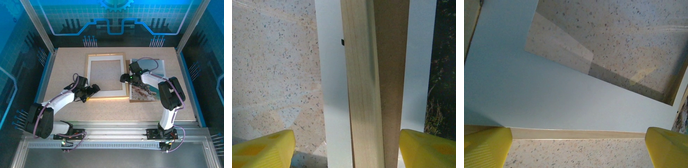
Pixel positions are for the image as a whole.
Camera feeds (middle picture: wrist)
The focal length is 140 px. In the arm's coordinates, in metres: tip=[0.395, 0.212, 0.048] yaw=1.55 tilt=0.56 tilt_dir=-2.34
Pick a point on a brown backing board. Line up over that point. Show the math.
Brown backing board: at (391, 70)
Going straight down, the gripper lands at: (353, 129)
Offset right in the image ≈ 0.024 m
Offset up in the image ≈ 0.045 m
Image right, in the arm's axes = (cos(yaw), sin(yaw)) = (cos(1.55), sin(1.55)) = (0.021, 1.000)
Image up, in the arm's axes = (-sin(yaw), cos(yaw)) = (-1.000, 0.021)
Move = offset right × image right + offset up × image up = 0.024 × (0.021, 1.000) + 0.045 × (-1.000, 0.021) = (-0.044, 0.025) m
Goal = tip + move = (0.395, 0.212) + (-0.044, 0.025) = (0.351, 0.237) m
Length of the move = √((-0.044)² + 0.025²) = 0.051 m
Lined up to begin with (within 0.02 m)? 0.051 ≥ 0.02, so no
